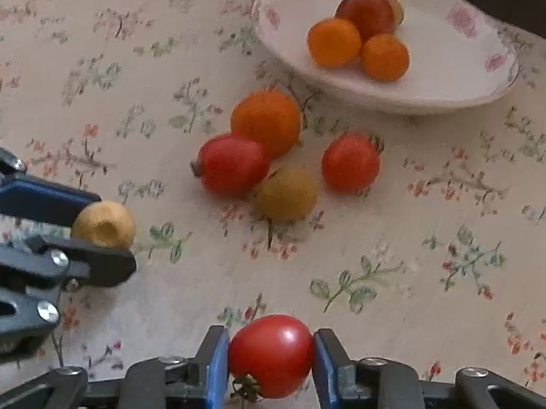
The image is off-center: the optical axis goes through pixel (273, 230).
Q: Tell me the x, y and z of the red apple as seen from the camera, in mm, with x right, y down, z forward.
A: (67, -147, 279)
